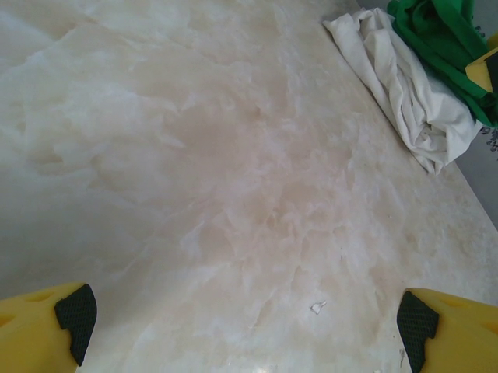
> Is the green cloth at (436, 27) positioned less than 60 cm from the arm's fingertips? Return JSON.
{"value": true}
